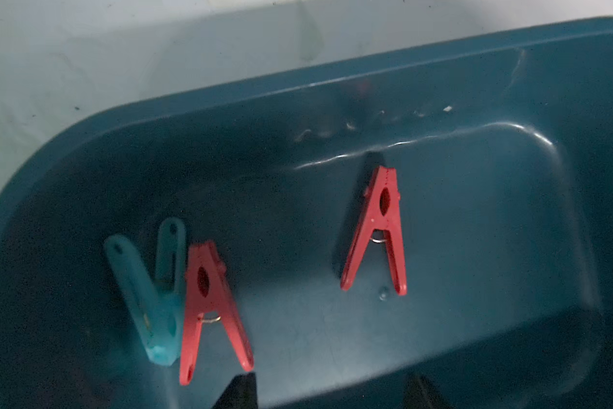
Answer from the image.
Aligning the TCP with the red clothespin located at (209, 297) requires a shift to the left.
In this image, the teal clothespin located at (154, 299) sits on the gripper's left.
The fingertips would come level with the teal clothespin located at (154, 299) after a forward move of 3.7 centimetres.
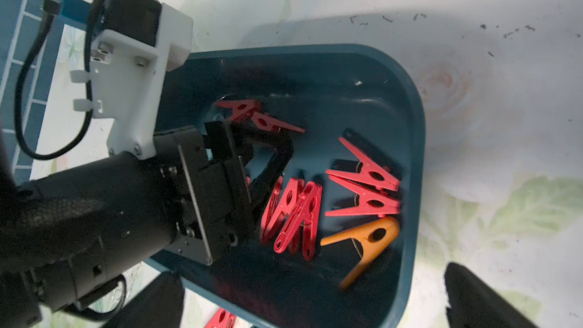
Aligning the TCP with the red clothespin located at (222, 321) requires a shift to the left.
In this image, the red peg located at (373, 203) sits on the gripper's right.
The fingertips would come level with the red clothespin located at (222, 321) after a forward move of 8.0 centimetres.
